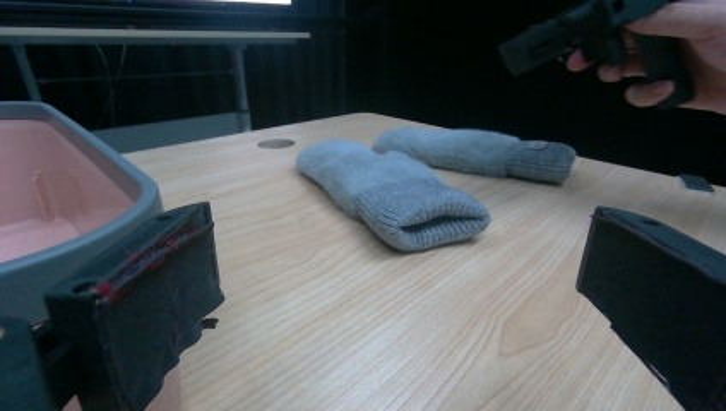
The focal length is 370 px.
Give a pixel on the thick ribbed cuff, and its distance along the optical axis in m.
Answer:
(538,160), 0.370 m

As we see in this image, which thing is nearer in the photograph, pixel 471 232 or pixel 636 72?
pixel 471 232

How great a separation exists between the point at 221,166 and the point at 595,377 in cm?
38.0

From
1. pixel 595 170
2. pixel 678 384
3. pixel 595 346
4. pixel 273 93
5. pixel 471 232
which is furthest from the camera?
pixel 273 93

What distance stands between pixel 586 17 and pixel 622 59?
0.047 metres

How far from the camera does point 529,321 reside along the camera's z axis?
7.63 inches

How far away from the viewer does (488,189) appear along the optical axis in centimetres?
36.3

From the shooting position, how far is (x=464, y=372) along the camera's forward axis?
0.163 m

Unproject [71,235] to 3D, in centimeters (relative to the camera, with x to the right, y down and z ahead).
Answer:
(-21.0, 2.1, 26.5)

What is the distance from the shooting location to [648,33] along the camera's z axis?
10.16 inches

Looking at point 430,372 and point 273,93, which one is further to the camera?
point 273,93

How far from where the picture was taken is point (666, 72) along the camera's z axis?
273mm

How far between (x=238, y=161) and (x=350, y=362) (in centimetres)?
32.1

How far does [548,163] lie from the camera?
0.365 metres

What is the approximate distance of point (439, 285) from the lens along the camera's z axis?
22.2cm

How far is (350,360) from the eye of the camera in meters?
0.169

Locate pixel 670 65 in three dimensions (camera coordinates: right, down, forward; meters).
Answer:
(0.225, -0.103, 0.271)

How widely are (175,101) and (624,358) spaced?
1928mm
